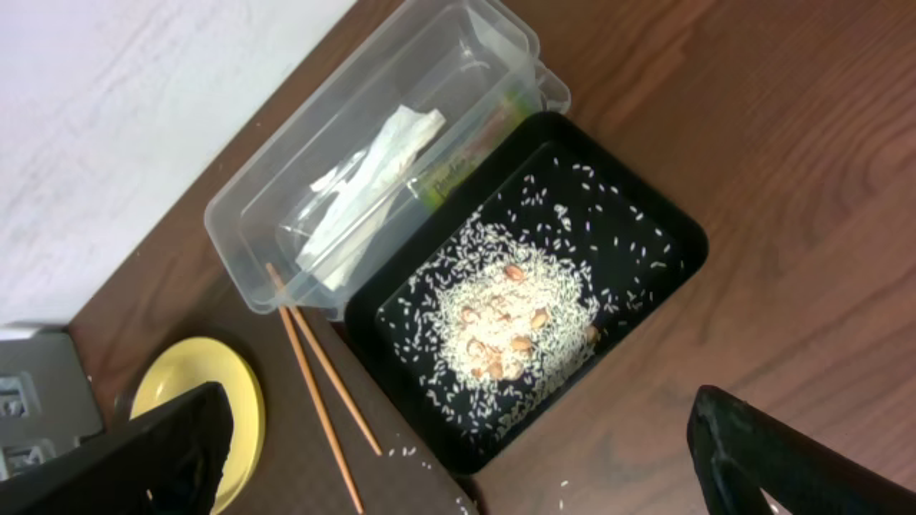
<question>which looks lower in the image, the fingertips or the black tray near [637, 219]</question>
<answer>the fingertips</answer>
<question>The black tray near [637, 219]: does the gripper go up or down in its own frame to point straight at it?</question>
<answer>down</answer>
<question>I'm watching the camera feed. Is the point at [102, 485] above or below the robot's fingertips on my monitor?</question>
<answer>below</answer>
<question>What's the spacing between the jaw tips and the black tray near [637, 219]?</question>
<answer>33.7 cm</answer>
